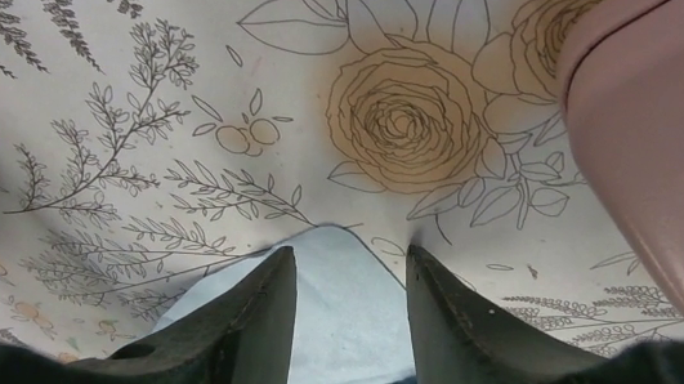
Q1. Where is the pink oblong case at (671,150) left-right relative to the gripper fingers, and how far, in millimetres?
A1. right: 53

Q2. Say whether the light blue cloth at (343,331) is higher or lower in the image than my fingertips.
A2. lower

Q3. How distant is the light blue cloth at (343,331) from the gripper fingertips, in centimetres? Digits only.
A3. 4.6

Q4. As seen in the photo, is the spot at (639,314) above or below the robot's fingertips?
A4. below

